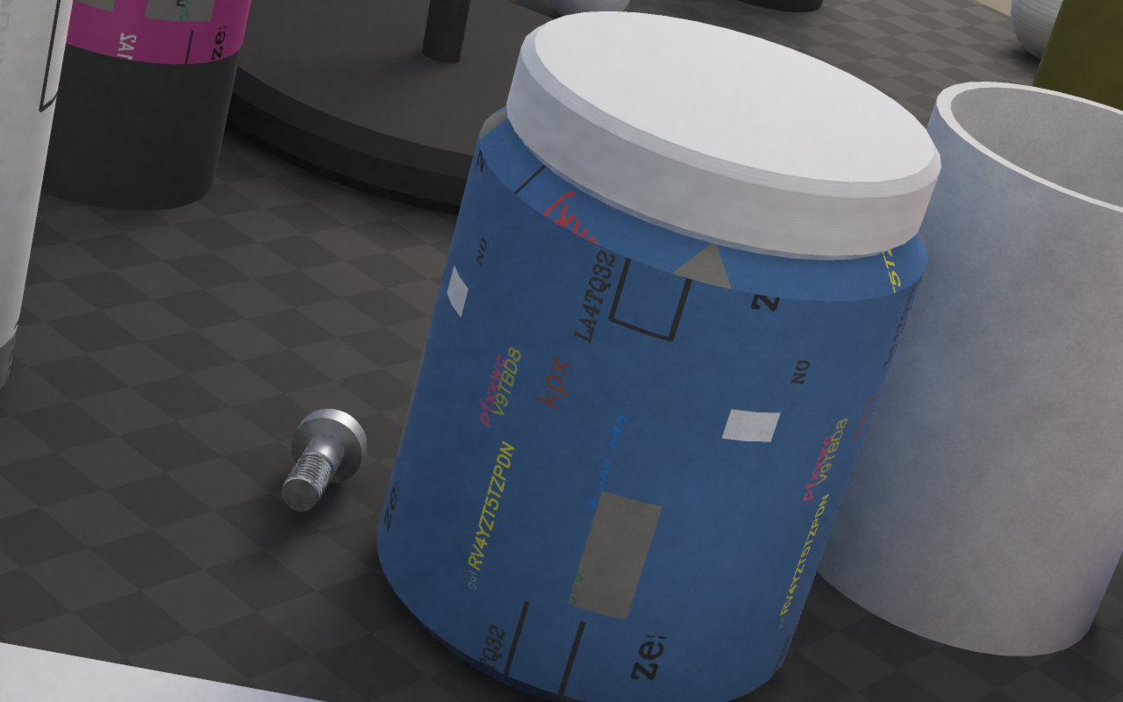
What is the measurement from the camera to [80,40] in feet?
1.787

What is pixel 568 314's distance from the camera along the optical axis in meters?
0.387

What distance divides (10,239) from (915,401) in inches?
7.30

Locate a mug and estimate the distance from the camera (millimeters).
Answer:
(1001, 388), 454 millimeters

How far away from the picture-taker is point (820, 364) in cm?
39.1

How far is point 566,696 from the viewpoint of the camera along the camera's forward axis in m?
0.414

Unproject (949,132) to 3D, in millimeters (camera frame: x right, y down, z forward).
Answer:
(78, -44, 455)

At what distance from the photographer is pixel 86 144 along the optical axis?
1.824ft

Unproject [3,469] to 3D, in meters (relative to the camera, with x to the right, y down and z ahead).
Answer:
(-0.110, 0.023, 0.445)

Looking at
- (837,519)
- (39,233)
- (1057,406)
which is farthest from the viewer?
(39,233)

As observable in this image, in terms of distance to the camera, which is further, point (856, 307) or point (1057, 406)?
point (1057, 406)

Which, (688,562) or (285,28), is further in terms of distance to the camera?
(285,28)

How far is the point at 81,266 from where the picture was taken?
532mm

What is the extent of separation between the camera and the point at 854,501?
0.481 metres

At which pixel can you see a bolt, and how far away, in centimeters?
(323, 456), 45.9 centimeters

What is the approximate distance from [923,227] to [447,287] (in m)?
0.107

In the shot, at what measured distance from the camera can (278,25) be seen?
66.3 centimetres

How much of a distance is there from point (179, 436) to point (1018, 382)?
0.570 feet

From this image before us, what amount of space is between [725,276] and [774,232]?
11 millimetres
